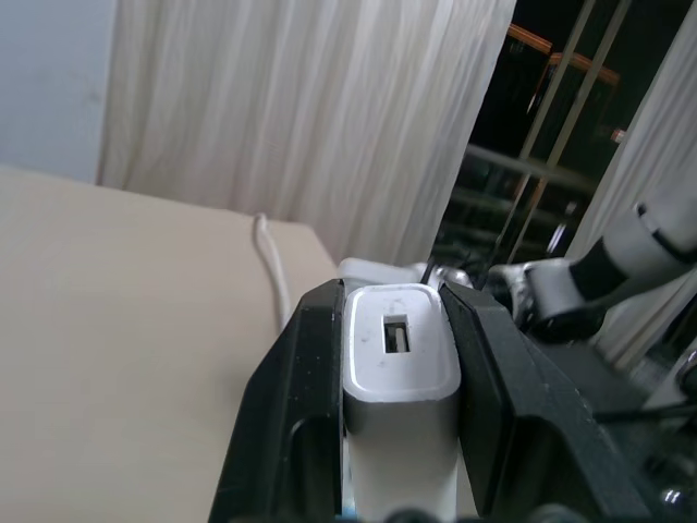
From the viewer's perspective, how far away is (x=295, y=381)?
0.063 metres

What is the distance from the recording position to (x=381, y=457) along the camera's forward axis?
3.13 inches

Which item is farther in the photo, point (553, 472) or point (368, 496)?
point (368, 496)

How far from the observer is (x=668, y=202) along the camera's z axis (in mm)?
309

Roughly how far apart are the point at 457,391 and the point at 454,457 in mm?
16

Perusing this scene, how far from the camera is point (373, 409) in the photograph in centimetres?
7.2

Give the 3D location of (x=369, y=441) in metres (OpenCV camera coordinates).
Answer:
(0.004, 0.032, 0.077)

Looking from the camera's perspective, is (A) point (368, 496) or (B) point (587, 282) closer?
(A) point (368, 496)

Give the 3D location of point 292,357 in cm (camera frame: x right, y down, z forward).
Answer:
(-0.9, 1.5, 6.8)

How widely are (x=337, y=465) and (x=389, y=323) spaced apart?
0.032m

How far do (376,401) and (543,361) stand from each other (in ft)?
0.089

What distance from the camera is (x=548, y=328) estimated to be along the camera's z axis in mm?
369

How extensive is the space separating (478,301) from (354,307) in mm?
26

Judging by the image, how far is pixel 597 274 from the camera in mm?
355

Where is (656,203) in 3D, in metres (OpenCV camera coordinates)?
(0.230, -0.045, 0.318)

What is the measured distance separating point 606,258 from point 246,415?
14.36 inches

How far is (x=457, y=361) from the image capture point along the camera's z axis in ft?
0.253

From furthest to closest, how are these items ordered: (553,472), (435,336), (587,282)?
(587,282)
(435,336)
(553,472)

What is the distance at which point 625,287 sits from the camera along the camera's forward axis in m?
0.344

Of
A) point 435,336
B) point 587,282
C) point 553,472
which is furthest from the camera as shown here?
point 587,282

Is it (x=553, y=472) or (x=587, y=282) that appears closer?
(x=553, y=472)

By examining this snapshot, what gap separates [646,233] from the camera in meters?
0.318

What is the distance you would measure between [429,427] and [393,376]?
1.1cm
